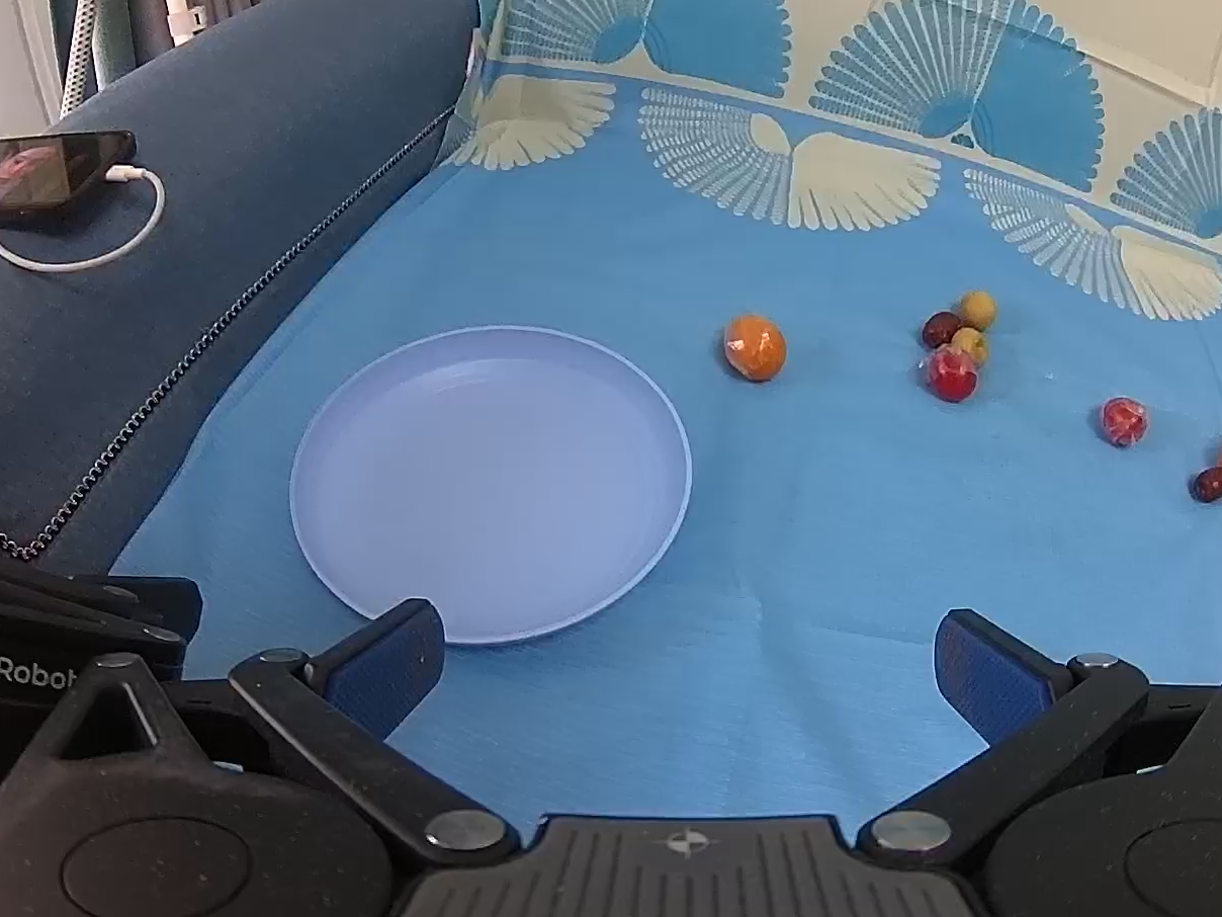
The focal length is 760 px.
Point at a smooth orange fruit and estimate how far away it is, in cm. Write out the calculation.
Position in the image: (756, 346)
Edges: (730, 322), (779, 371)
Size in the image = √((779 − 730)² + (371 − 322)²) = 69 px
Physical size ≈ 4.2 cm
Distance from the camera = focal length × physical size ÷ size in the image = 760 × 4.2 ÷ 69 = 46.3 cm
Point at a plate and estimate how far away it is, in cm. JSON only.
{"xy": [503, 474], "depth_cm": 38.2}
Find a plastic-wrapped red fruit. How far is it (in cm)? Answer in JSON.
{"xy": [1121, 415], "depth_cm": 43.0}
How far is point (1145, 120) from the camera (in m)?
0.577
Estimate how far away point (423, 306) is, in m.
0.469
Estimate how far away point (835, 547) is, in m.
0.374
